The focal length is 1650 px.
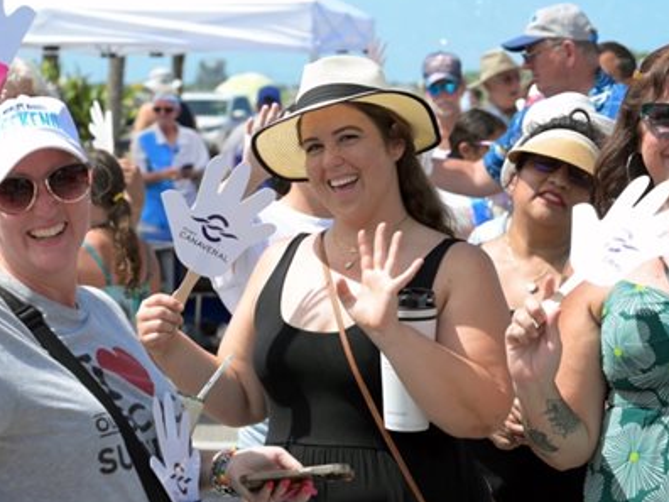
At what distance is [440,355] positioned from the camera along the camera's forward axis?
3.34 metres

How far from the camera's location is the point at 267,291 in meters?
3.73

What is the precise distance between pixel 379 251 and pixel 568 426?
0.53m

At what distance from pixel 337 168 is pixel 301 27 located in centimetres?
701

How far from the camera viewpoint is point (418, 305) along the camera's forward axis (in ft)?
11.2

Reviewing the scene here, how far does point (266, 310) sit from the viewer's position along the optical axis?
3689mm

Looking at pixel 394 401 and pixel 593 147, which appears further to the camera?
pixel 593 147

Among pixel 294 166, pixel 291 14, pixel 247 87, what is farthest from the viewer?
pixel 247 87

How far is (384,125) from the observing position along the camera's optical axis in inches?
148

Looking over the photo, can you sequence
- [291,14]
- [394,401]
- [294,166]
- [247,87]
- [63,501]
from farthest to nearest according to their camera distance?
[247,87] > [291,14] > [294,166] > [394,401] > [63,501]

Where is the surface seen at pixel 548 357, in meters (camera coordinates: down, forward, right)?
(0.21, 3.21, 0.42)

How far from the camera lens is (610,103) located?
5.89 m

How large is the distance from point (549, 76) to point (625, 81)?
8.36ft

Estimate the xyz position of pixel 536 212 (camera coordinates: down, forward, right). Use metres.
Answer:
(-0.10, 4.36, 0.53)

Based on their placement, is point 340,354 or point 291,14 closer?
point 340,354

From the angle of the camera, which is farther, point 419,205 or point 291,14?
point 291,14

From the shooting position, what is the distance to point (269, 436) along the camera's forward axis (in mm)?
3669

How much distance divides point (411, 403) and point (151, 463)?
0.94 metres

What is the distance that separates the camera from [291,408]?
357cm

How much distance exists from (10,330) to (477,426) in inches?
48.5

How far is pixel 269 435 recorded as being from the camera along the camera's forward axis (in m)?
3.67

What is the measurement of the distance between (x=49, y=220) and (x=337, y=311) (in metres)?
1.01

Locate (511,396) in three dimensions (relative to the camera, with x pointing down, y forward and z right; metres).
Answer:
(0.31, 3.47, 0.37)
